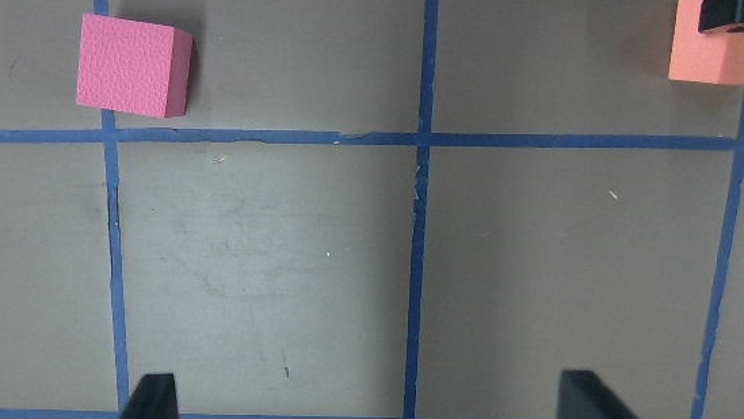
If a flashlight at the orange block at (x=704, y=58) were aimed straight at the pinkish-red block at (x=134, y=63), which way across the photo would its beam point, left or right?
left
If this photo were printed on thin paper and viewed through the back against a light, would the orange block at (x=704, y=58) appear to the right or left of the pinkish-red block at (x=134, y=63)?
left
